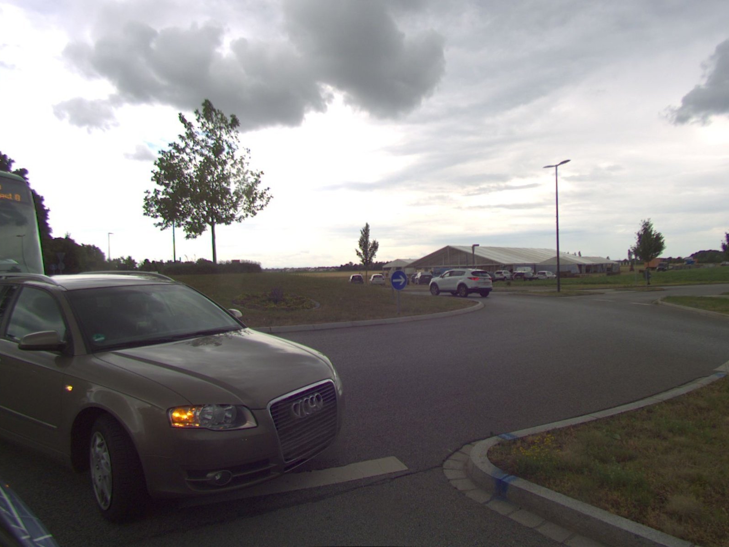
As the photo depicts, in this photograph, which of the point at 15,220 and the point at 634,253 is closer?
the point at 15,220

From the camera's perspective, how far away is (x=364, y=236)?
133 ft

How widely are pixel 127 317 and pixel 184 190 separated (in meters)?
16.0

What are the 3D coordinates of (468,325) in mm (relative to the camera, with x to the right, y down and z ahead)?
(2608, 1267, 11417)

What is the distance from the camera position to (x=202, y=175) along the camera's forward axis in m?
19.4

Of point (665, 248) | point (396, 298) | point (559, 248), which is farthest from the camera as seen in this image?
point (665, 248)

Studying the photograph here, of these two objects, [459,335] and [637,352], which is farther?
[459,335]

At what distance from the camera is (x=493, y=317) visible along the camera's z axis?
1323cm

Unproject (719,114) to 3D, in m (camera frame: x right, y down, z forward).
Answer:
(2.63, -1.15, 3.36)

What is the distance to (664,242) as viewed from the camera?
41731mm

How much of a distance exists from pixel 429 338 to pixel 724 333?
6.36 m

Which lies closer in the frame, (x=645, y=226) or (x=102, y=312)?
(x=102, y=312)

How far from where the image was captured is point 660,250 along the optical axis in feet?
137

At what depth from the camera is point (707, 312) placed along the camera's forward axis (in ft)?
48.0

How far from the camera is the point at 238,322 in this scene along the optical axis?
165 inches

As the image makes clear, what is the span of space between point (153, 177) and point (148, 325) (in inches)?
743

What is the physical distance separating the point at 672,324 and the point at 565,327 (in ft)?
9.76

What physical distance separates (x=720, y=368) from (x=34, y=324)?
8.37 m

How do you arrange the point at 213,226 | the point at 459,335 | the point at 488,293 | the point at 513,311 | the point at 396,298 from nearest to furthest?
1. the point at 459,335
2. the point at 513,311
3. the point at 396,298
4. the point at 213,226
5. the point at 488,293

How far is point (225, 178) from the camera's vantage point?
72.0 feet

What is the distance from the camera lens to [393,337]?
9428 millimetres

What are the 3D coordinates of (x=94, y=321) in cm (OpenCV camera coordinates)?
(-298, 51, 504)

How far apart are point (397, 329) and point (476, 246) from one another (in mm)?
27335
